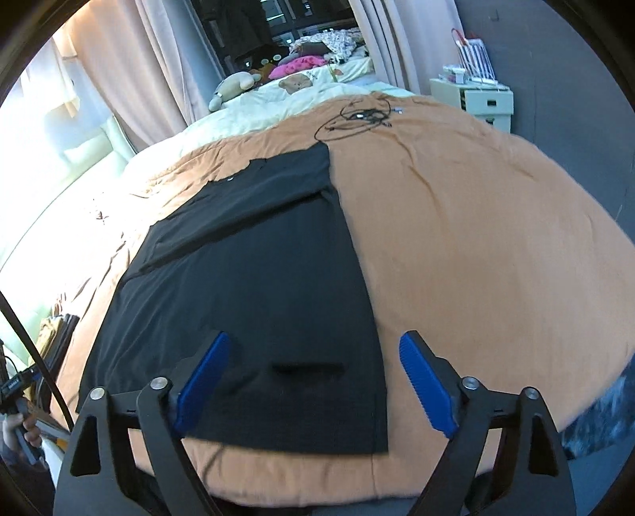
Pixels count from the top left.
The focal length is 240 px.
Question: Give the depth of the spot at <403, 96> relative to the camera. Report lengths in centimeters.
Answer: 70 cm

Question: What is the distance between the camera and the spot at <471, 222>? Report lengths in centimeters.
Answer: 25 cm

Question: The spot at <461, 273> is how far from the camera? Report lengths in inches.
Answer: 8 in

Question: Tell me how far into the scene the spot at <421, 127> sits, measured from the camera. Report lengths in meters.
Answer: 0.49 m

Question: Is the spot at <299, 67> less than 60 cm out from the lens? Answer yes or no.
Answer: No

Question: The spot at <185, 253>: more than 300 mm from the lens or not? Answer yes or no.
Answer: Yes

